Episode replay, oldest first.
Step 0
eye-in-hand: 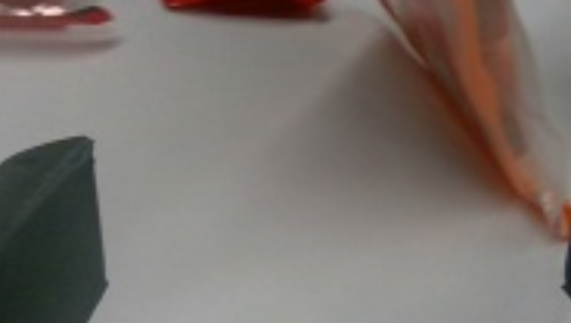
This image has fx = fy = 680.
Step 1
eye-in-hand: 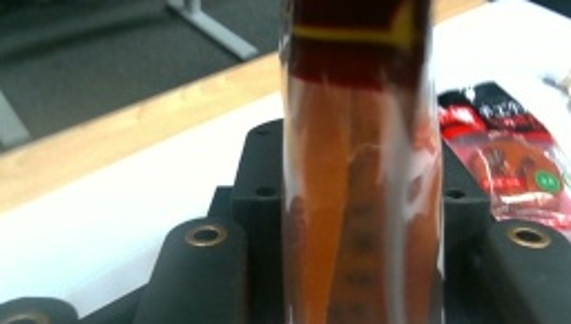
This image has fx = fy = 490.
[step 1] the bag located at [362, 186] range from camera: 65 mm
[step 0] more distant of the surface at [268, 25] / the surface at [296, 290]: The surface at [268, 25]
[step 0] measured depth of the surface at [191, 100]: 304 mm
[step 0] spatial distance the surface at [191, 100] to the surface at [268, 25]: 84 mm
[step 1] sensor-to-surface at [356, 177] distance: 65 mm
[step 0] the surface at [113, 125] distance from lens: 282 mm
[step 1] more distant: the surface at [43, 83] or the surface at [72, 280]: The surface at [43, 83]
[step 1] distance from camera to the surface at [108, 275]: 264 mm
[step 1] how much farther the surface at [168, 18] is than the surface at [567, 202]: 1604 mm
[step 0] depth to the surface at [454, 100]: 337 mm
